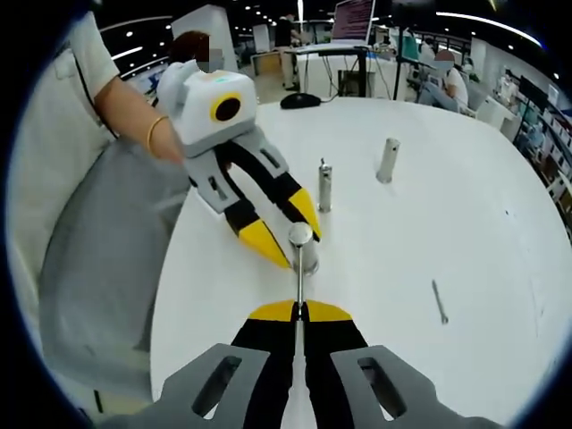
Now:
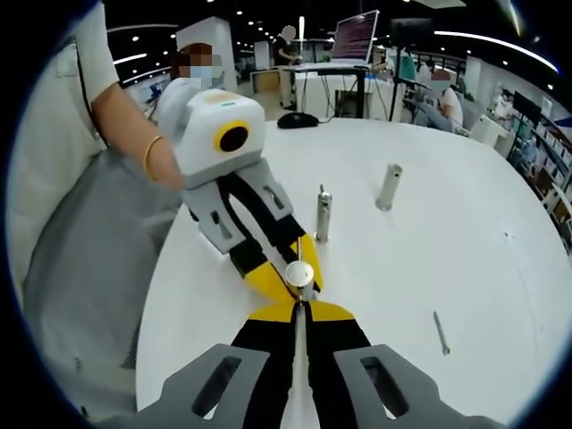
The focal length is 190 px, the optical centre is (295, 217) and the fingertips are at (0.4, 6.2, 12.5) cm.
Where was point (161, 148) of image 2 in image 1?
[162, 127]
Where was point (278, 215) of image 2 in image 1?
[275, 174]
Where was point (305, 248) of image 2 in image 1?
[303, 204]
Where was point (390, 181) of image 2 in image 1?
[388, 155]
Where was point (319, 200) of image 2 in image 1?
[320, 172]
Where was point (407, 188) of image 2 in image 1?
[407, 163]
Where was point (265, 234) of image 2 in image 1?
[265, 193]
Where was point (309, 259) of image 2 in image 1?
[308, 218]
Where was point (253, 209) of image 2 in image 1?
[252, 172]
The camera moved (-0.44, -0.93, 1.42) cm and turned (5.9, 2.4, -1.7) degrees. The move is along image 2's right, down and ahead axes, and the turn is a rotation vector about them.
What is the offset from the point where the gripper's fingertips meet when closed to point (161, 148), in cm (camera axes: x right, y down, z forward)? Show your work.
Same point in image 1: (162, 127)
Lens distortion: too large to triangulate
Depth: about 16.0 cm
Right of the camera: about -14.7 cm
Down from the camera: about -7.6 cm
From the fingertips = (right, down, depth) - fingertips = (-14.7, -7.6, 16.0) - (0.4, 6.2, 12.5) = (-15.1, -13.8, 3.5) cm
Is that point where the fingertips would close? no
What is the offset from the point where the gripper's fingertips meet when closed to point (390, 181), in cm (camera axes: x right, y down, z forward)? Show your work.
Same point in image 1: (388, 155)
Lens distortion: too large to triangulate
Depth: about 21.2 cm
Right of the camera: about 11.8 cm
Down from the camera: about -4.6 cm
From the fingertips = (right, down, depth) - fingertips = (11.8, -4.6, 21.2) - (0.4, 6.2, 12.5) = (11.4, -10.8, 8.7) cm
Is that point where the fingertips would close? no
